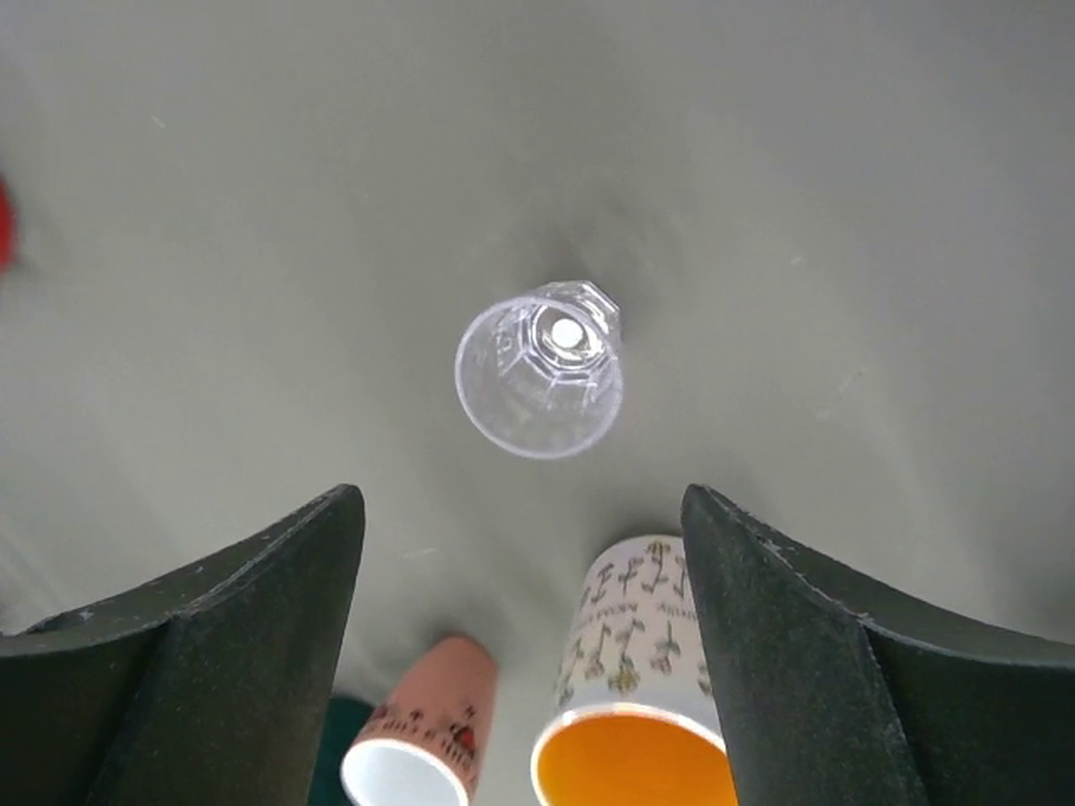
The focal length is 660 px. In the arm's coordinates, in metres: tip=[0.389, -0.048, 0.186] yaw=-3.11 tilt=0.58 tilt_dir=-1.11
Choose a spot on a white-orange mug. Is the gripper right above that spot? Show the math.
White-orange mug: at (639, 706)
Going straight down, the gripper lands at: (619, 332)
Offset right in the picture ≈ 0.029 m
Offset up in the picture ≈ -0.110 m
Picture right, in the arm's axes = (cos(yaw), sin(yaw)) = (cos(-3.11), sin(-3.11)) = (-1.000, -0.032)
Picture up, in the arm's axes = (-sin(yaw), cos(yaw)) = (0.032, -1.000)
Move = offset right × picture right + offset up × picture up = 0.029 × (-1.000, -0.032) + (-0.110) × (0.032, -1.000) = (-0.033, 0.109) m
Target = tip + move = (0.389, -0.048) + (-0.033, 0.109) = (0.356, 0.061) m
Length of the move = √((-0.033)² + 0.109²) = 0.114 m
Lined up (within 0.02 m)? 0.114 ≥ 0.02, so no
